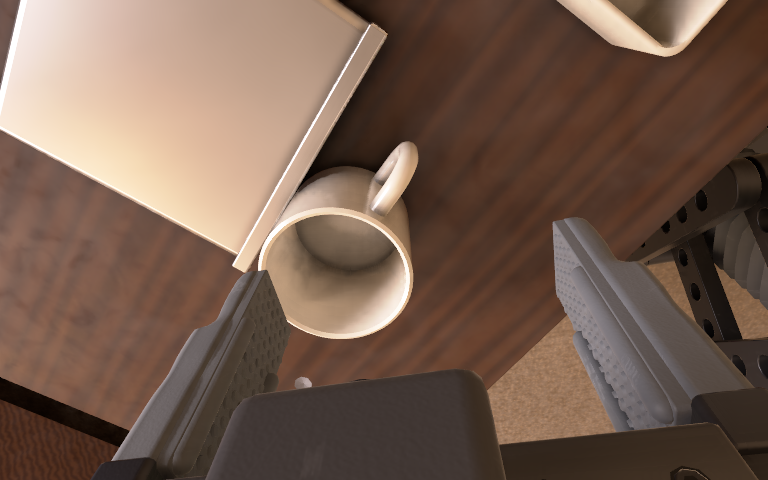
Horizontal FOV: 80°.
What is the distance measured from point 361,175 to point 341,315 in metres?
0.09

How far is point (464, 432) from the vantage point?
0.05m

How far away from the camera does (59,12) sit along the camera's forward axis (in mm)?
252

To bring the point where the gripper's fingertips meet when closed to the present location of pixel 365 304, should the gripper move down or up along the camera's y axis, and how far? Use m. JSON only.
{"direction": "down", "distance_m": 0.028}

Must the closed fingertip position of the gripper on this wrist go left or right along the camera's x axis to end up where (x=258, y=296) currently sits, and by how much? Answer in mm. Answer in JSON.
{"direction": "left", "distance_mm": 49}

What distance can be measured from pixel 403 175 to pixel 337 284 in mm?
113

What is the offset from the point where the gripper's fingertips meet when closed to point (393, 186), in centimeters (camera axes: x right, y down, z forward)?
(-0.4, -4.2, 8.4)

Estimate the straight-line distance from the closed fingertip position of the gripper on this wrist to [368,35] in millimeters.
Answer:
153

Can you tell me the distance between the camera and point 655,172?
0.991 feet

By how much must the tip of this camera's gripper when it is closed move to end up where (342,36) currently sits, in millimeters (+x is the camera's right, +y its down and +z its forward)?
(-32, -126, 95)

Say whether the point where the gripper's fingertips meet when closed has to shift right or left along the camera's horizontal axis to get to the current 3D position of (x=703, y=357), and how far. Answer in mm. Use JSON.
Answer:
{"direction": "right", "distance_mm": 50}

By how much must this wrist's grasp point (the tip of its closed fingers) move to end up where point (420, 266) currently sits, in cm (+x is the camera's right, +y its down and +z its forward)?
(1.8, 0.6, 18.5)

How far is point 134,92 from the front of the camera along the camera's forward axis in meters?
0.27

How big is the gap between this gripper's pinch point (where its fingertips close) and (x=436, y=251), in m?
0.18

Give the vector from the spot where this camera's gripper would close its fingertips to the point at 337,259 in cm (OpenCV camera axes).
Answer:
(-4.3, 0.0, 17.8)

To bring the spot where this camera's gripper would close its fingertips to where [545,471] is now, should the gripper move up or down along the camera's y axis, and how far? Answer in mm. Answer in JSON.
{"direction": "down", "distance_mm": 18}

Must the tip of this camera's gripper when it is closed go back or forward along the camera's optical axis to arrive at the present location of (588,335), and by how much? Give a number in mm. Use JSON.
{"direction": "back", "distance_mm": 35}

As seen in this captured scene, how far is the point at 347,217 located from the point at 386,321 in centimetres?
8.4

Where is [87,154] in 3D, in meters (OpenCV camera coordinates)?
(-0.188, -0.054, 0.290)

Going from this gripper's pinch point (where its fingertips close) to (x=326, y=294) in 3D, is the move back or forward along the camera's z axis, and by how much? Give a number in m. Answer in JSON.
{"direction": "forward", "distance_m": 0.153}
